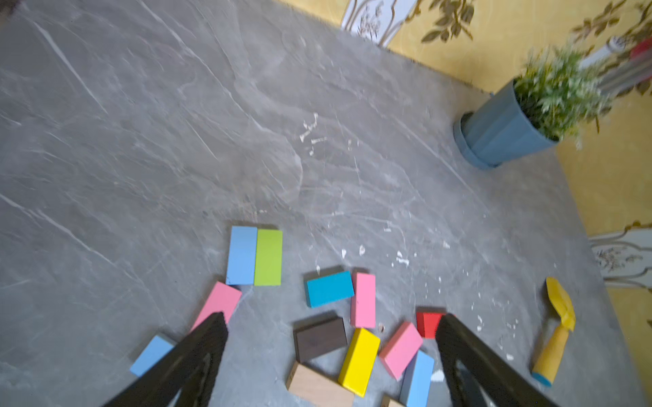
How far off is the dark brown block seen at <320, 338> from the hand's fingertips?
19.5 centimeters

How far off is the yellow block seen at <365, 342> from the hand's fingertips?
22.2 centimeters

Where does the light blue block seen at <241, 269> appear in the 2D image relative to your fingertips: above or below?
above

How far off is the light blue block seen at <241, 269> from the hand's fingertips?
18.6 centimeters

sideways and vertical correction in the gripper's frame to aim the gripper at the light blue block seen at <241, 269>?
9.6 centimeters left and 9.3 centimeters down

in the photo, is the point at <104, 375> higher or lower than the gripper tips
lower

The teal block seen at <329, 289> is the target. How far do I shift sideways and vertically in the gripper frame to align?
0.2 centimeters right and 13.5 centimeters down

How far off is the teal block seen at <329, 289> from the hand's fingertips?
19.6 centimeters

